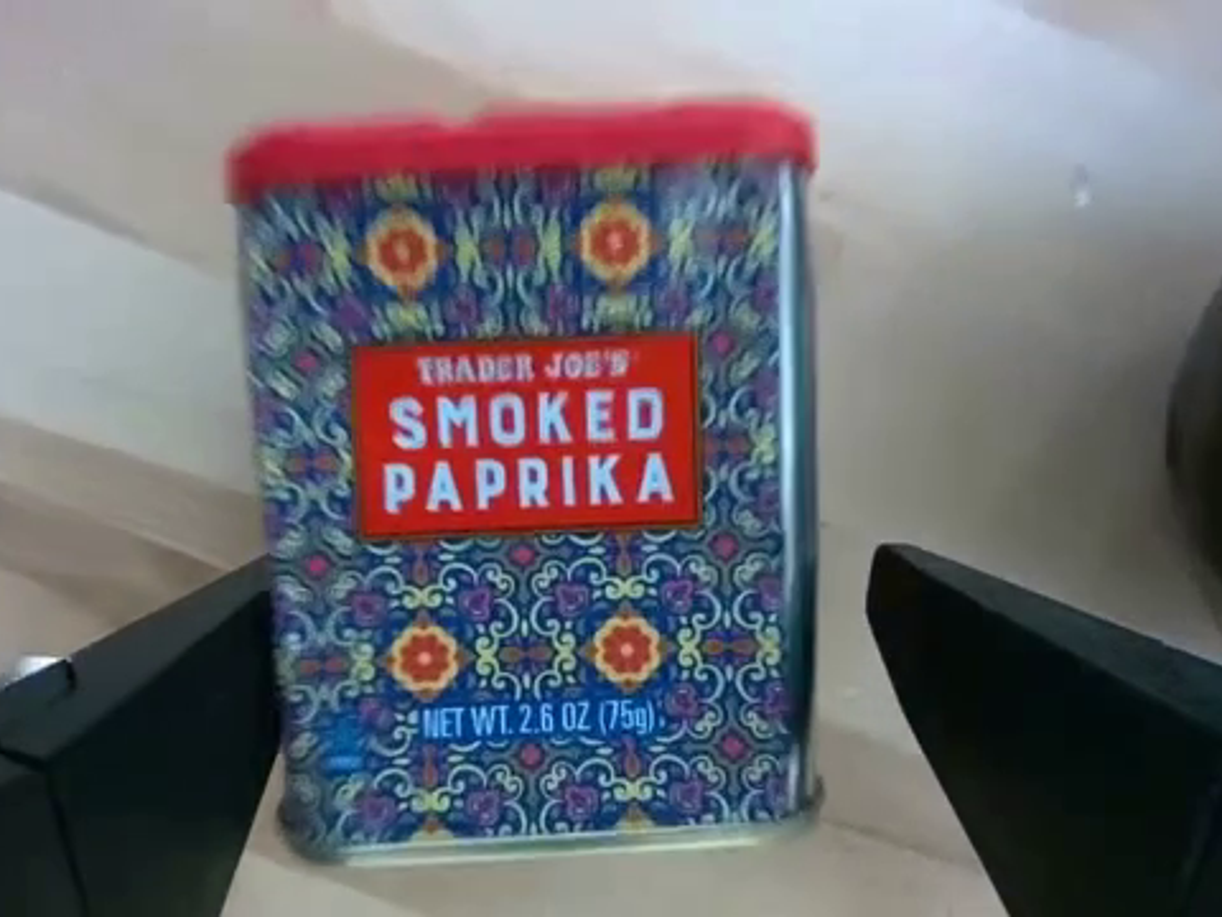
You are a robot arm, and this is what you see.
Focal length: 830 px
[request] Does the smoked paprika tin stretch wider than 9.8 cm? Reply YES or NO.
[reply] NO
